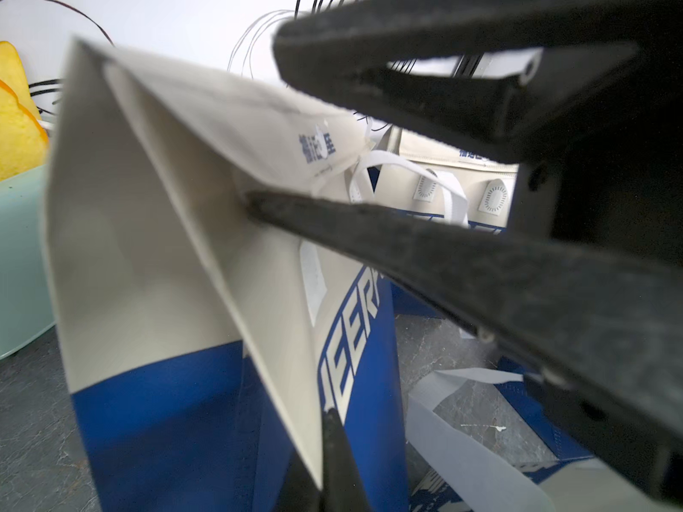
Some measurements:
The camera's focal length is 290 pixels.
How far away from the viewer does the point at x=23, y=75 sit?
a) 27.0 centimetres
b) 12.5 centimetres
a) 27.0 centimetres
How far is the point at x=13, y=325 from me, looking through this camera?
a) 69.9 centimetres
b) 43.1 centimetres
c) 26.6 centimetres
c) 26.6 centimetres
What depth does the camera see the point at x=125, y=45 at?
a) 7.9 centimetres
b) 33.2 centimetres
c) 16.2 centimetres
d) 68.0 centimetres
b) 33.2 centimetres
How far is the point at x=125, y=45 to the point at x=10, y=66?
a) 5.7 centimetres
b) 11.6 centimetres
b) 11.6 centimetres
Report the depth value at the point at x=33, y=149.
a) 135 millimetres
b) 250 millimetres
b) 250 millimetres
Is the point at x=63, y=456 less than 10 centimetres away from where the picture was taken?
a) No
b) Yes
a) No
